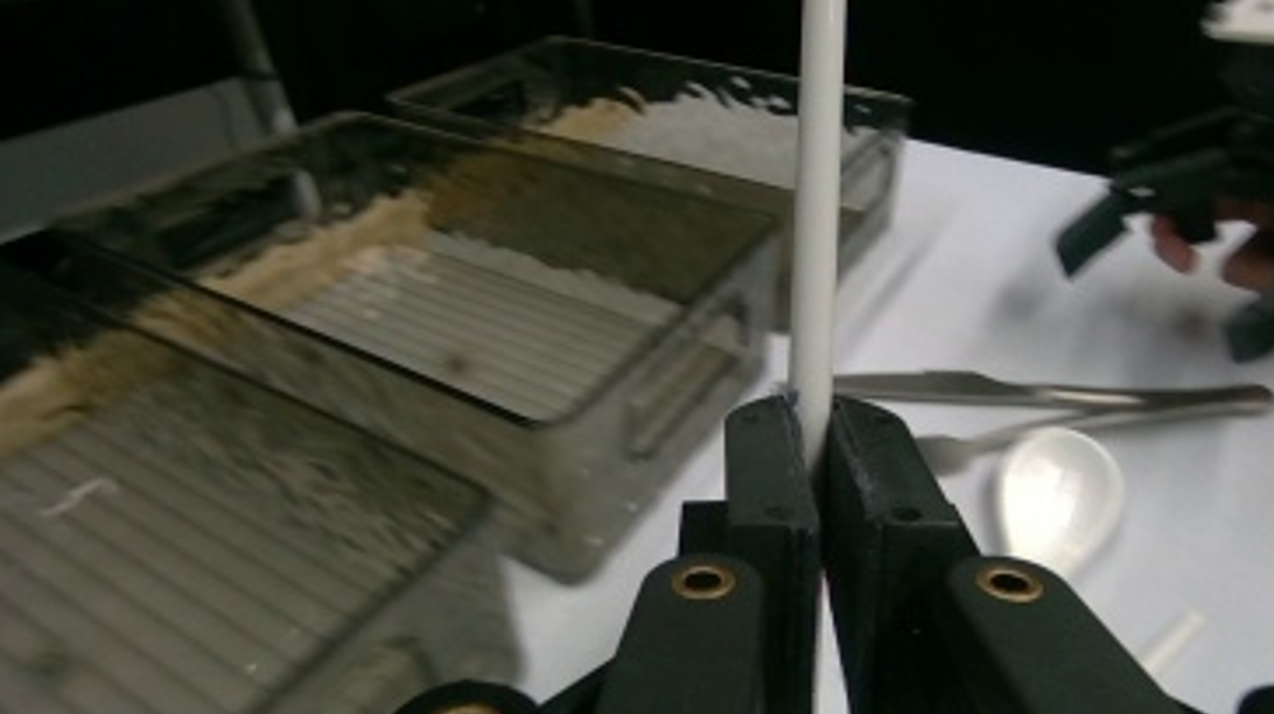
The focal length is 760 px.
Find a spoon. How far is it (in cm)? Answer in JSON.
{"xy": [1058, 481], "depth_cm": 28.9}
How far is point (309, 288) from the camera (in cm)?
40.2
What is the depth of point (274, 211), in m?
0.38
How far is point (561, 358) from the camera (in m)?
0.36
